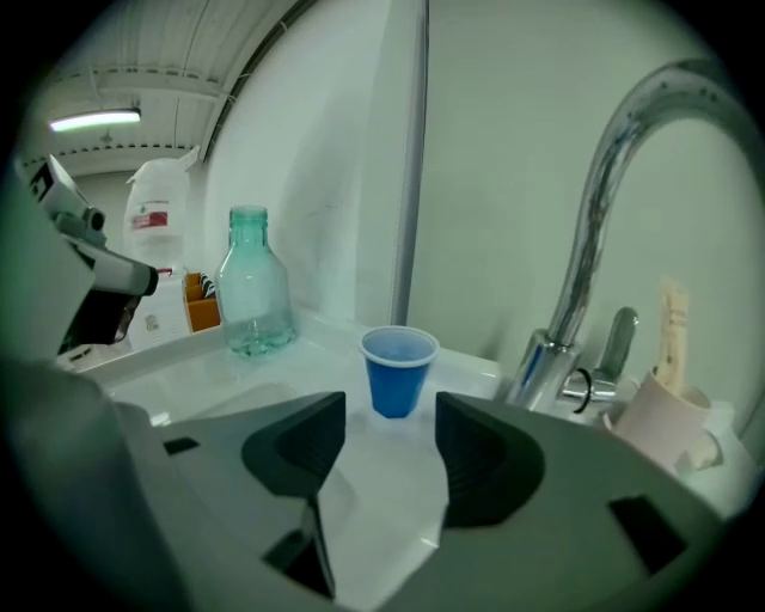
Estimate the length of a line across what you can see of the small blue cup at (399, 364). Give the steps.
Physical size ≈ 9.7 cm
Edge pixels: (399, 326), (399, 417)
Apparent size = 417 - 326 = 91 px
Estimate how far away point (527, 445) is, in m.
0.039
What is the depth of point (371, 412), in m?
0.178
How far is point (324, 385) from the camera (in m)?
0.217
